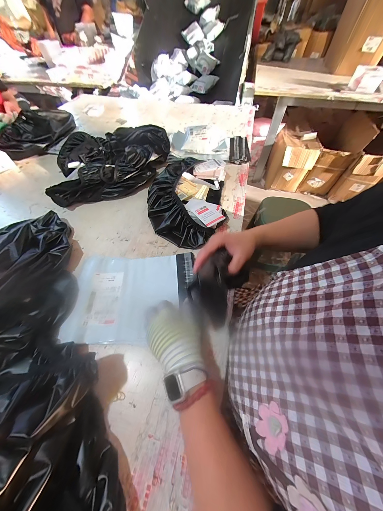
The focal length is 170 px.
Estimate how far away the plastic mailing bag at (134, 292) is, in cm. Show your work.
Opposite edges: (59, 338), (190, 254)
Physical size: about 37.8 cm
Size in pixels = sqrt((190 - 59)^2 + (338 - 254)^2) = 156 px
Distance = focal length * physical size / size in pixels = 170 * 37.8 / 156 = 41.2 cm
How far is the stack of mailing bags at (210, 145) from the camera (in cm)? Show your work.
Opposite edges: (170, 139), (249, 148)
Physical size: about 34.8 cm
Size in pixels = sqrt((249 - 170)^2 + (148 - 139)^2) = 80 px
Distance = focal length * physical size / size in pixels = 170 * 34.8 / 80 = 73.9 cm
